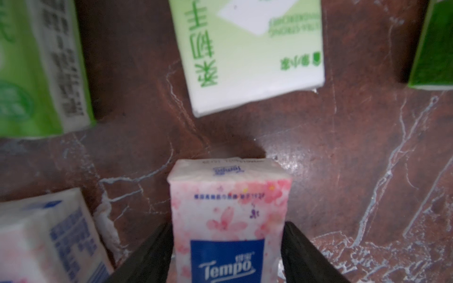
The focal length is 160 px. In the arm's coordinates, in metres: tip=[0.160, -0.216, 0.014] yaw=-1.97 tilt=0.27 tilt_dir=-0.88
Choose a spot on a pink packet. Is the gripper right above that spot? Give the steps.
Pink packet: at (230, 208)
Spot straight below the gripper: (225, 230)
Offset right in the image ≈ -0.001 m
Offset up in the image ≈ 0.030 m
Image right, in the arm's axes = (cos(yaw), sin(yaw)) = (cos(-1.97), sin(-1.97)) = (-0.389, -0.921)
Image up, in the arm's axes = (-sin(yaw), cos(yaw)) = (0.921, -0.389)
Move = offset right × image right + offset up × image up = -0.001 × (-0.389, -0.921) + 0.030 × (0.921, -0.389) = (0.028, -0.011) m
Goal = tip + move = (0.160, -0.216) + (0.028, -0.011) = (0.188, -0.227) m
Distance to move = √(0.028² + (-0.011)²) = 0.030 m
Lined up (within 0.02 m)? 0.030 ≥ 0.02, so no
